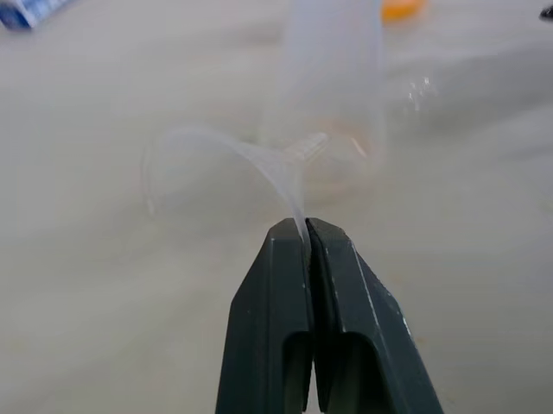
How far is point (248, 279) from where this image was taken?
70 mm

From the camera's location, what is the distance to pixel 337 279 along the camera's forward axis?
0.217 feet

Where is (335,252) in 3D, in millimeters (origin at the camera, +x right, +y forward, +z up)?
(13, 73, -9)

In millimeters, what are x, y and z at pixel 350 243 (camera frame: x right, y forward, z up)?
(17, 77, -8)

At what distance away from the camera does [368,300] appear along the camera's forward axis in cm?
6.3

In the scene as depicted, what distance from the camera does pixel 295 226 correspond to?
0.083 m

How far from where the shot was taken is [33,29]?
0.416m

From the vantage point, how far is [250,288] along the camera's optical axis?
6.7cm

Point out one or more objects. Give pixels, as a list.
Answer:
- funnel (226, 164)

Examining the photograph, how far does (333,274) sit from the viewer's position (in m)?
0.067

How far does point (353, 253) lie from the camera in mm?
74
